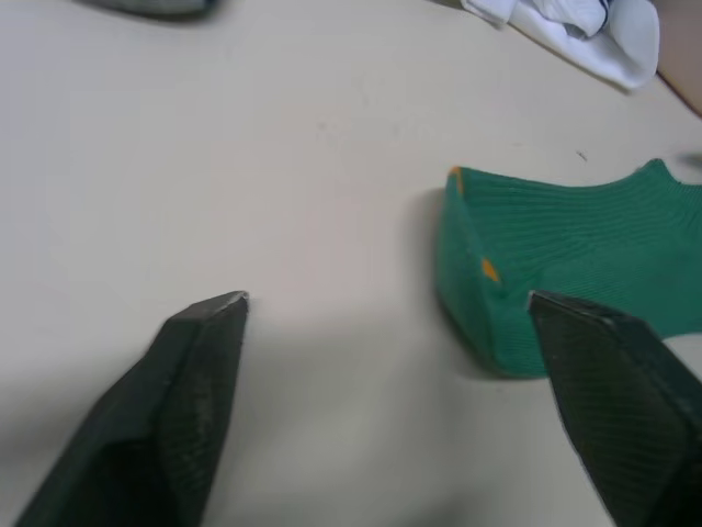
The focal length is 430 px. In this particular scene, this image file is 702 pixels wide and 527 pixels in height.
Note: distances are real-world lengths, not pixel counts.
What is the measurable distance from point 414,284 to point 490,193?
5.1 centimetres

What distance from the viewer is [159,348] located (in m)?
0.067

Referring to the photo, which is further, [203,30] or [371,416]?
[203,30]

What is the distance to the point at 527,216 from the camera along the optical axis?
0.533 feet

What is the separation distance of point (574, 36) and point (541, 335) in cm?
28.1

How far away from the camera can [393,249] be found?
136 millimetres

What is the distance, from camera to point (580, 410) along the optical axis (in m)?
0.078

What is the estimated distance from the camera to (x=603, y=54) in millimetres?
296

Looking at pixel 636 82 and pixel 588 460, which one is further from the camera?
pixel 636 82

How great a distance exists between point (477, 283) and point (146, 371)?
0.296 ft

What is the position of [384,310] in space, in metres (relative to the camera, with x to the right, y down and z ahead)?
(0.009, 0.013, 0.121)

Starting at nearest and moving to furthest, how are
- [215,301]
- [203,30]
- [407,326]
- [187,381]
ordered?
[187,381] < [215,301] < [407,326] < [203,30]

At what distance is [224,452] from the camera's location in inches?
3.21

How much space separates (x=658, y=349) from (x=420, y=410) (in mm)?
56

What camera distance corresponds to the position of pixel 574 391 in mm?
81

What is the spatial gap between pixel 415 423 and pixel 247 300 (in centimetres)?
5.0

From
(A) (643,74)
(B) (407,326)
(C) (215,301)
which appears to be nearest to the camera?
(C) (215,301)

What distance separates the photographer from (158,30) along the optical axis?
150 mm

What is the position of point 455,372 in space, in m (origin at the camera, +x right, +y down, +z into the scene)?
(0.029, 0.030, 0.117)

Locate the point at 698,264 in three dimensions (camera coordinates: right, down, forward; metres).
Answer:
(0.160, 0.001, 0.196)

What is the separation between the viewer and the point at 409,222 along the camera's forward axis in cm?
14.5

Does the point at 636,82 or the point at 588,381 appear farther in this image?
the point at 636,82
